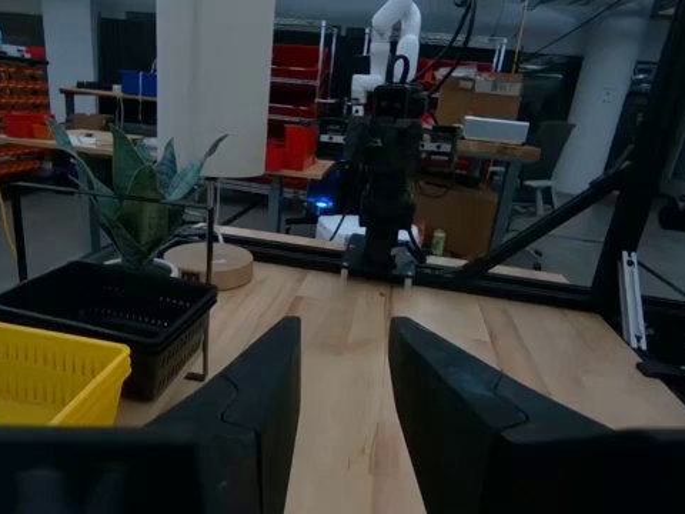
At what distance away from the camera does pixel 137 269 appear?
52.9 centimetres

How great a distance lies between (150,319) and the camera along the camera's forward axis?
51.0 cm

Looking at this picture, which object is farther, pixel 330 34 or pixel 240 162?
pixel 330 34

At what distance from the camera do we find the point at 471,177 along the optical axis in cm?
298.7

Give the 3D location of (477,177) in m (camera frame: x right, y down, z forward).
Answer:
(0.843, -0.499, 2.982)

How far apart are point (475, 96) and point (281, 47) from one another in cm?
231.2

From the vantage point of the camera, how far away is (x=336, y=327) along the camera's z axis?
639mm

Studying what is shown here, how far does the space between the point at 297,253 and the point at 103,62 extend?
4621 millimetres

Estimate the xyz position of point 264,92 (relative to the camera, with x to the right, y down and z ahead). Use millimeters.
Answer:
(-112, -236, 657)

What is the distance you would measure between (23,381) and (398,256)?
25.03 inches

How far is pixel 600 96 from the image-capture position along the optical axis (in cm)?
457.0

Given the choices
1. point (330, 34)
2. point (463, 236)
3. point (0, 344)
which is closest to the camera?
point (0, 344)

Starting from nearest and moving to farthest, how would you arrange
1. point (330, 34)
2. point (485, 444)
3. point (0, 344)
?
point (485, 444)
point (0, 344)
point (330, 34)

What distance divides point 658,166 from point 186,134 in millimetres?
688

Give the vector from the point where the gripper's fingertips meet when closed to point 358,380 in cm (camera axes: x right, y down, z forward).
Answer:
(1.5, 11.9, 41.1)

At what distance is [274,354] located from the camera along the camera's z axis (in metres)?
0.082

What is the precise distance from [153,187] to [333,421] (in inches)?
11.77

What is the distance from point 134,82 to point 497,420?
4.701 m

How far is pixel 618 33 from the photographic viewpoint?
4417 mm

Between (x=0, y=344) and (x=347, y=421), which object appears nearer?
(x=0, y=344)

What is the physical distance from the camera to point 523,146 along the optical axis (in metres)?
2.335

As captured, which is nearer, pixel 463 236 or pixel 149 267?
pixel 149 267

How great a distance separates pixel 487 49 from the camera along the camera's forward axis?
14.967ft

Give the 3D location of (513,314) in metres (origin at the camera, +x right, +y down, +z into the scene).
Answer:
(0.278, 0.095, 0.777)

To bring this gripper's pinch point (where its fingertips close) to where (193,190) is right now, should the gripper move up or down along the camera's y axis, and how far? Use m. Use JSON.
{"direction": "up", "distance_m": 0.099}

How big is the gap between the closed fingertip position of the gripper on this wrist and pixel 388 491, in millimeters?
314

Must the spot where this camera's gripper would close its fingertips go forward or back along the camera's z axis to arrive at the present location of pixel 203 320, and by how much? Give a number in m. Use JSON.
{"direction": "forward", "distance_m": 0.380}
